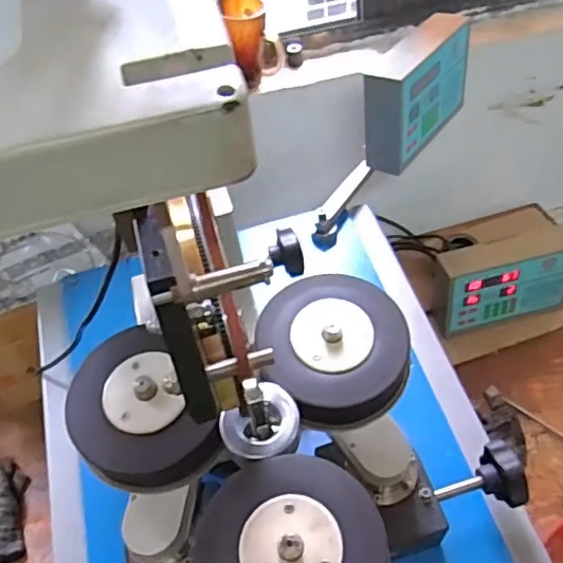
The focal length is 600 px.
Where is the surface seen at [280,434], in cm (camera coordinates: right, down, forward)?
(0.0, 11.9, 47.2)

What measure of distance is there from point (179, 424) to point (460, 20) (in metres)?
0.74

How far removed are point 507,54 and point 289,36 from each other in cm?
37.2

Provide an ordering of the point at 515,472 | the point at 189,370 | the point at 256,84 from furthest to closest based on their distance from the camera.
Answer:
1. the point at 256,84
2. the point at 515,472
3. the point at 189,370

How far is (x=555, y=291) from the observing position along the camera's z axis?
1.00m

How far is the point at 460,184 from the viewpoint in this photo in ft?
3.73

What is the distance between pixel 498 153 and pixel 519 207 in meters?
0.15

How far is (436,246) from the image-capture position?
44.98 inches

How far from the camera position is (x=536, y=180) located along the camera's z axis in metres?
1.18

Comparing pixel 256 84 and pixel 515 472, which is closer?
pixel 515 472

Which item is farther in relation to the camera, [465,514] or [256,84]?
[256,84]

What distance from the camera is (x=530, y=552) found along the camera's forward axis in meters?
0.62

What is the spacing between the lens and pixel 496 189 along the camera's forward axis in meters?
1.16

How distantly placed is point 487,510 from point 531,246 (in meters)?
0.47

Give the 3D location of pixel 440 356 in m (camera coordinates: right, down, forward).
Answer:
(0.198, 0.092, 0.743)

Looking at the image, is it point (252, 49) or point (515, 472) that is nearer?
point (515, 472)

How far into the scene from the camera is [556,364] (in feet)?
3.19

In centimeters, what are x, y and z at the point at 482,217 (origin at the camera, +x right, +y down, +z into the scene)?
(39.7, -12.7, 118.0)

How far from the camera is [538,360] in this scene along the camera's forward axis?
99.6cm

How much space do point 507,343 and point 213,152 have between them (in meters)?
0.95

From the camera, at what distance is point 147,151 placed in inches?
7.12

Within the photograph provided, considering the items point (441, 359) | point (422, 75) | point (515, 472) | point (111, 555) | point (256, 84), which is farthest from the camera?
point (256, 84)

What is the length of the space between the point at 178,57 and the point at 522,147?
3.533 ft
